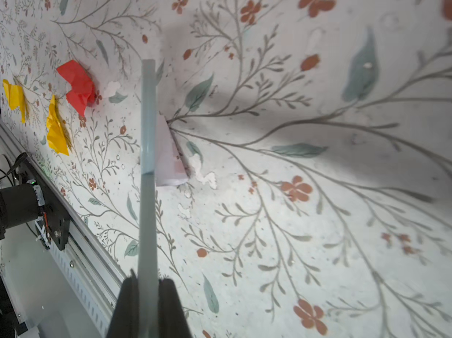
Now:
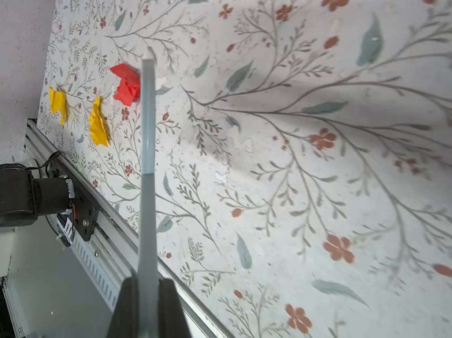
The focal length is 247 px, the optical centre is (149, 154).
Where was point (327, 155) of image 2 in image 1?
[301, 209]
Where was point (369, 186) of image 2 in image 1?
[348, 256]
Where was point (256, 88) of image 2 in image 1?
[218, 111]
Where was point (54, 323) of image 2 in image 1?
[46, 317]
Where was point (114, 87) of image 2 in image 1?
[68, 86]
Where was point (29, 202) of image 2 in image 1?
out of view
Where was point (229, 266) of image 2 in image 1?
[197, 305]
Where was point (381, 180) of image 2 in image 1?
[363, 252]
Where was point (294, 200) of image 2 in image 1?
[262, 253]
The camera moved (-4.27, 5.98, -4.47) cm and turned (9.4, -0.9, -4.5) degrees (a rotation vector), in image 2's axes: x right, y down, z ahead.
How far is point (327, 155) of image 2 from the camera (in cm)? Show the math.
In image 1: (301, 209)
Lens distortion: small
Corrected for the turn = (301, 209) rotated by (-9.4, 0.9, 4.5) degrees = (309, 267)
Parallax in y = 267 − 155 = 112 px
Pixels from centre = 267 − 154 = 113 px
Depth = (focal length × move down − pixels from centre × move ahead) / parallax = (247 × 5.98 − 113 × (-4.47)) / 112 = (1477.06 − (-505.11)) / 112 = 1982.17 / 112 = 17.7 cm
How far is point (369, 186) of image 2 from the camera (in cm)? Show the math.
In image 1: (348, 256)
Lens distortion: small, but non-square pixels can throw off triangulation
Estimated depth ≈ 16.4 cm
